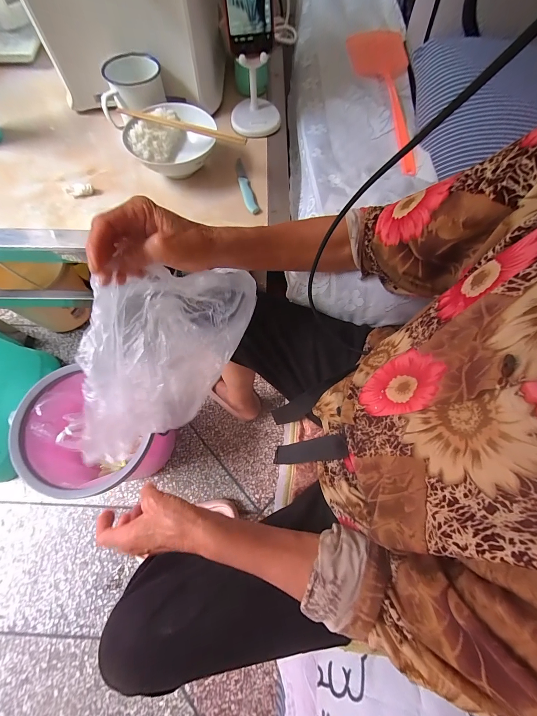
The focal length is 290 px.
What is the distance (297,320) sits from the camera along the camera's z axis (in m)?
0.48

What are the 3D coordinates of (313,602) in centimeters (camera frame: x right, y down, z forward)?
(4.4, 23.8, 28.1)

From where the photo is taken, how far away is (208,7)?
0.59m

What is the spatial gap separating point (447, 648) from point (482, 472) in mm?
142

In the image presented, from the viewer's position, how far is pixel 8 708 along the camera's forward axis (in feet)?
2.09

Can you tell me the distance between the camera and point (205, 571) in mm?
330

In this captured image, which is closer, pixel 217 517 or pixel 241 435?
pixel 217 517

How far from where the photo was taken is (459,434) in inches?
9.06

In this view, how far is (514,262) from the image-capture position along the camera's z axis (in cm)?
21.9

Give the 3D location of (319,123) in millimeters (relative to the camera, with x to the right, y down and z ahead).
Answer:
(104, -477, 587)

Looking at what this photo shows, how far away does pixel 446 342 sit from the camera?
25.5cm

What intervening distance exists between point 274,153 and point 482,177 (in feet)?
1.52

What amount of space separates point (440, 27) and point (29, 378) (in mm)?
1249

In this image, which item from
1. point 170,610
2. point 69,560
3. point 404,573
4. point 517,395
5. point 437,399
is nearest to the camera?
point 517,395

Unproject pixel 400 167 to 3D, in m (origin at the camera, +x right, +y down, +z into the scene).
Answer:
(0.246, -0.354, 0.536)

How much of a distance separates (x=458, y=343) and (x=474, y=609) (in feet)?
0.66

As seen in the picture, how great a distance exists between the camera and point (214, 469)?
2.722 feet

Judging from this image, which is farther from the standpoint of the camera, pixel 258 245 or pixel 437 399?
pixel 258 245

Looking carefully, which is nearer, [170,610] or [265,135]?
[170,610]

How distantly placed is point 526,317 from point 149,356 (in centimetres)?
34.4

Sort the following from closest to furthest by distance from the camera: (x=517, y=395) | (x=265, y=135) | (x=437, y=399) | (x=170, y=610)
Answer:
(x=517, y=395)
(x=437, y=399)
(x=170, y=610)
(x=265, y=135)

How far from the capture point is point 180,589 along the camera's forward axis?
315 mm

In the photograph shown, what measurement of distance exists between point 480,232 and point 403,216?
82mm
